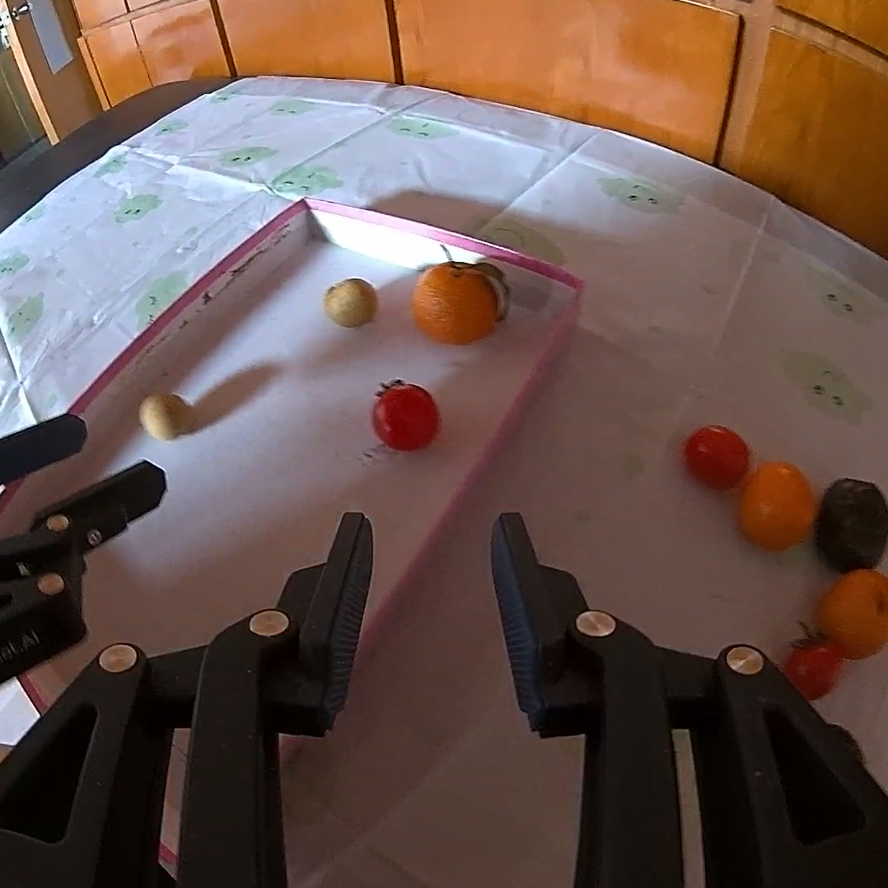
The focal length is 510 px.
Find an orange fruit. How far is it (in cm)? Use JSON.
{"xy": [777, 505], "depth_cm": 17.0}
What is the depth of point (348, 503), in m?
0.207
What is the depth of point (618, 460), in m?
0.214
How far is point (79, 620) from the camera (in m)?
0.097
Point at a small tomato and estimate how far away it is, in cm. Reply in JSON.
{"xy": [812, 667], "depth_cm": 13.3}
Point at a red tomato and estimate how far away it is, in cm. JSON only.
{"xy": [406, 418], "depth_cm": 20.4}
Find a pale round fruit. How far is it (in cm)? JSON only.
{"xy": [350, 302], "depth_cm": 24.8}
